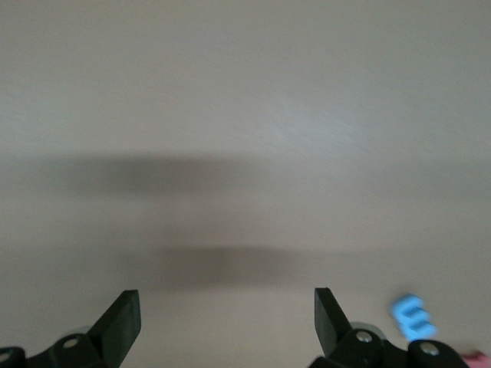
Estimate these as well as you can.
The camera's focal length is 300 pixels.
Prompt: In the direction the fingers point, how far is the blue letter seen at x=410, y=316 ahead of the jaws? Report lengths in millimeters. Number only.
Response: 80

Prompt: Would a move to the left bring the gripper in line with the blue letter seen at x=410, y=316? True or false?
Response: False

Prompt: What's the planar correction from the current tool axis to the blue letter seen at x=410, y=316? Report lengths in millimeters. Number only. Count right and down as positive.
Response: (151, 62)

